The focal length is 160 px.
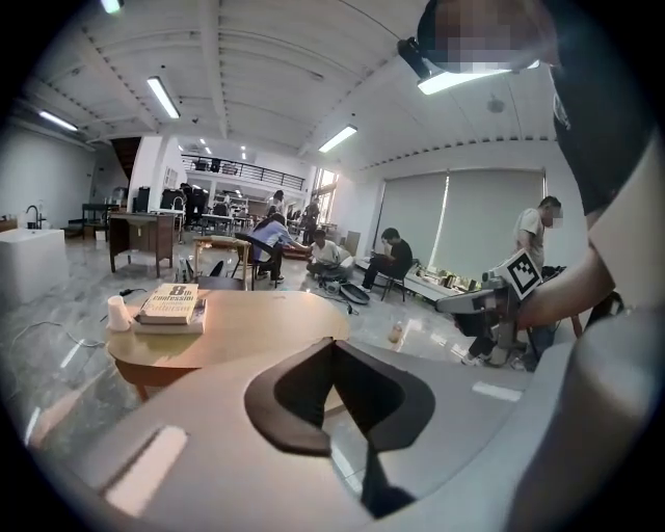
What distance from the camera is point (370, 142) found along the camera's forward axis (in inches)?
112.23

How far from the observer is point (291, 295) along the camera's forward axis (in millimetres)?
882

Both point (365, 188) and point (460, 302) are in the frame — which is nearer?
point (460, 302)

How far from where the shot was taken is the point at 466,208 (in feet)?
7.335

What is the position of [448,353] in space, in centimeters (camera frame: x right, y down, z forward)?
(118.1, 92.2, 124.1)

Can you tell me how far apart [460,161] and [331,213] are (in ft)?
13.898

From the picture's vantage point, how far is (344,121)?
2263 mm

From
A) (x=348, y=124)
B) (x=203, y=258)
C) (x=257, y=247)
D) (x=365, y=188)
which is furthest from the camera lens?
(x=365, y=188)

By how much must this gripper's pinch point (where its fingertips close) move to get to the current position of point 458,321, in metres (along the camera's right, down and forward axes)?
(0.237, 0.060, 0.133)

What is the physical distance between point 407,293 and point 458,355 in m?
1.856

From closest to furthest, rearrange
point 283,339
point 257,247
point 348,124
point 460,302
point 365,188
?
1. point 460,302
2. point 283,339
3. point 257,247
4. point 348,124
5. point 365,188

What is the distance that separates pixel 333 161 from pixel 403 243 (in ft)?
11.345

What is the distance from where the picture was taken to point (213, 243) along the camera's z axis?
995mm

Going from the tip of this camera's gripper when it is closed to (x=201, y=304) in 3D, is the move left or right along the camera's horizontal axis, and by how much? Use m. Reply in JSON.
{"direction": "left", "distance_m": 0.522}

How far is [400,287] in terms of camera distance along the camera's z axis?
10.845ft

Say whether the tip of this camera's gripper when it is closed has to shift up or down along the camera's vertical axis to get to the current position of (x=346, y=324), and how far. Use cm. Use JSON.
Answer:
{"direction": "down", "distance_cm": 23.3}

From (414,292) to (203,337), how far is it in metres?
3.298

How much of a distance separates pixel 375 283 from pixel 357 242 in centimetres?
178.6

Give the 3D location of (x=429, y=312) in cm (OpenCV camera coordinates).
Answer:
(161.0, 81.1, 227.4)

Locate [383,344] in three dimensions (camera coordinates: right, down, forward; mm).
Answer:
(479, 749, 1306)

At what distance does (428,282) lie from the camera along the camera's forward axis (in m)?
2.639

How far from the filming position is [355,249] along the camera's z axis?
464.6 cm

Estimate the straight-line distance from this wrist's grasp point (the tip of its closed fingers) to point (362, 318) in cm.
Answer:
173.7

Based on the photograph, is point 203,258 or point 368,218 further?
point 368,218

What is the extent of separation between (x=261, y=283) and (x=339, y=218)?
4041 millimetres

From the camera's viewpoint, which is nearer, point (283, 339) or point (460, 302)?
point (460, 302)

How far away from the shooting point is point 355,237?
184.20 inches
